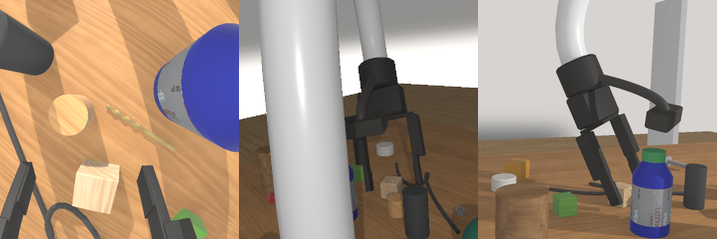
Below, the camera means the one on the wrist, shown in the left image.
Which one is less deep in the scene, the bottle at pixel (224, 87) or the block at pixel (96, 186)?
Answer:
The bottle, it seems.
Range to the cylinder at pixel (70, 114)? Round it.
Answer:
Approximately 0.10 metres.
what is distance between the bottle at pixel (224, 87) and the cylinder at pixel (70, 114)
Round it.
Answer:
0.09 metres
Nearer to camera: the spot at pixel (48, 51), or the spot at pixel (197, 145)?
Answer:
the spot at pixel (48, 51)
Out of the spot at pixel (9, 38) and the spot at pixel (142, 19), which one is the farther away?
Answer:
The spot at pixel (142, 19) is further.
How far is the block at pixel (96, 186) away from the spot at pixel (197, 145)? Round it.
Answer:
~0.09 metres
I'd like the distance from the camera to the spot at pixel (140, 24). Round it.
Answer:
0.12 metres.
